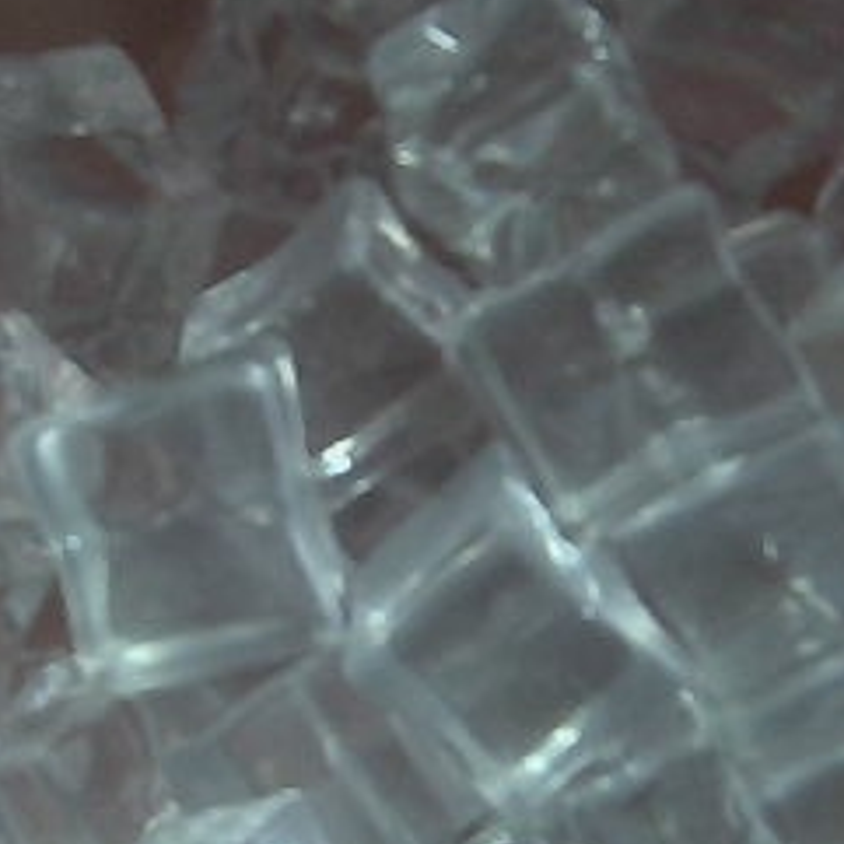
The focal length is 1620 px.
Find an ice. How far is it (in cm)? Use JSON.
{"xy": [527, 138], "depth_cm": 13.6}
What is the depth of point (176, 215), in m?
0.152
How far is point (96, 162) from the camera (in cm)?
15.2
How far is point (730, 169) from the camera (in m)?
0.143
